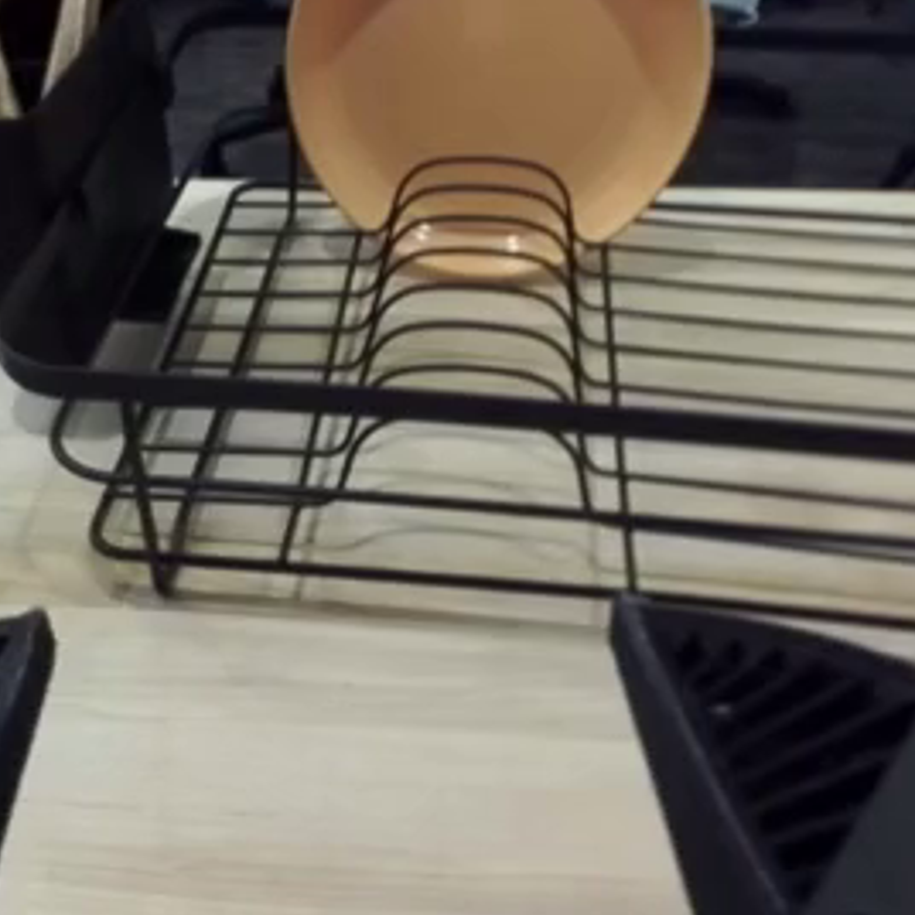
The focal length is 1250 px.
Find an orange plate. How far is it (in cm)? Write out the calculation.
Pixel: (500, 32)
Edge pixels: (291, 95), (705, 95)
Size in pixels = 705 - 291 = 414 px
True size ≈ 17.5 cm
Distance = focal length * true size / size in pixels = 1250 * 17.5 / 414 = 52.8 cm
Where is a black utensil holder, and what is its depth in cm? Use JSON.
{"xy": [32, 172], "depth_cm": 39.9}
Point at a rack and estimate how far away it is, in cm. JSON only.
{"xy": [722, 353], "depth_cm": 52.0}
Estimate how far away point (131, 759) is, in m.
0.359
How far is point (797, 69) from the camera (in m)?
2.575
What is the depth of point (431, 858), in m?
0.333
